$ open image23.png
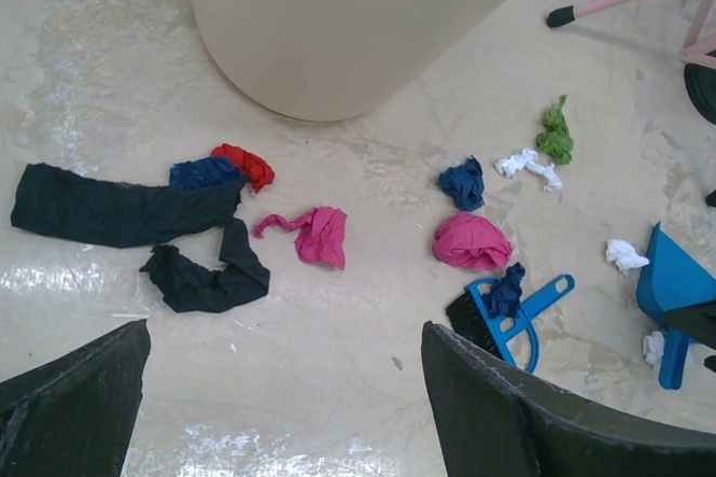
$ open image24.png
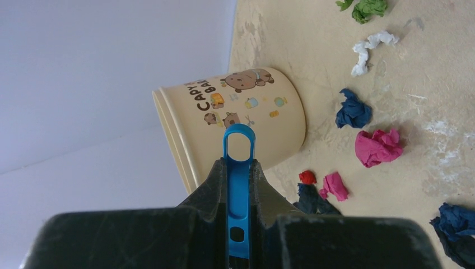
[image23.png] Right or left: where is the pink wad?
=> Right.
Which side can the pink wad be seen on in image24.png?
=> Right.
